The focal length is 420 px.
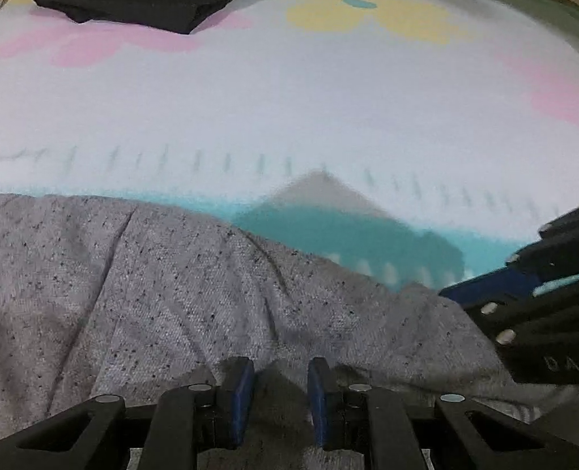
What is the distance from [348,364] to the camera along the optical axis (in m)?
0.152

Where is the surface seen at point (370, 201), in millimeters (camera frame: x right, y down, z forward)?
(52, -22, 273)

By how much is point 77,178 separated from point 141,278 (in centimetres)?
13.3

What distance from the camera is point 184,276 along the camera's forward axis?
0.165 metres

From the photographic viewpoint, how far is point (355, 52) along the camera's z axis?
0.423m

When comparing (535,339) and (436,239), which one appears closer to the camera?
(535,339)

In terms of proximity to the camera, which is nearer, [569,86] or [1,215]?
[1,215]

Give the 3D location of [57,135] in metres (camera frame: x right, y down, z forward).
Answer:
(-0.173, -0.079, 0.280)

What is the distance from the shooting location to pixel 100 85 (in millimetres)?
328

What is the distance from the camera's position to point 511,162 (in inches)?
13.23

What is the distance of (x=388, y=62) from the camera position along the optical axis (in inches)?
16.55

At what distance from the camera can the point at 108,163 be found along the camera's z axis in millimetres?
265

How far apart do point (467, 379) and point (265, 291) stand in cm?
8.9

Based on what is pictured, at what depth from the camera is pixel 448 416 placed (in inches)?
3.24

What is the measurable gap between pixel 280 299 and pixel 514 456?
0.114 meters

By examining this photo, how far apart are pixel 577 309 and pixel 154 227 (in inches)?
6.74

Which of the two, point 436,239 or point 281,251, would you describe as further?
point 436,239
